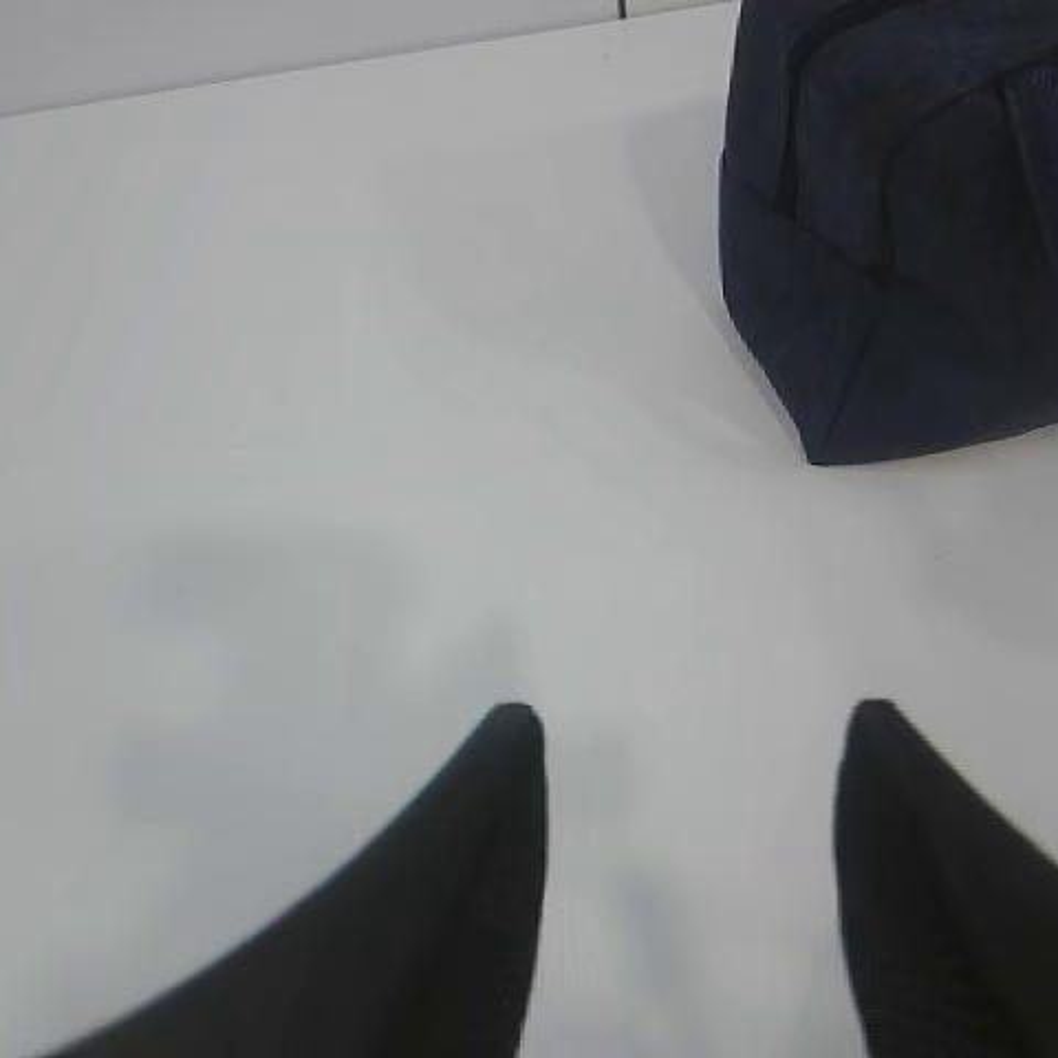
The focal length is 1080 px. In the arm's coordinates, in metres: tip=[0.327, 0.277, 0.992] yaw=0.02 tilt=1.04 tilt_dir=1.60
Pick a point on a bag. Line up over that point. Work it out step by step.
Bag: pixel (1010, 214)
Where the gripper would land: below the picture
Error right in the picture ≈ 0.097 m
Error up in the picture ≈ 0.221 m
Picture right, in the arm's axes = (cos(yaw), sin(yaw)) = (cos(0.02), sin(0.02)) = (1.000, 0.020)
Picture up, in the arm's axes = (-sin(yaw), cos(yaw)) = (-0.020, 1.000)
Move = error right * picture right + error up * picture up = 0.097 * (1.000, 0.020) + 0.221 * (-0.020, 1.000) = (0.093, 0.223) m
New position = tip + move = (0.327, 0.277) + (0.093, 0.223) = (0.420, 0.500) m
Length of the move = sqrt(0.093^2 + 0.223^2) = 0.242 m
Lined up before the move (within 0.02 m)? 0.242 >= 0.02, so no
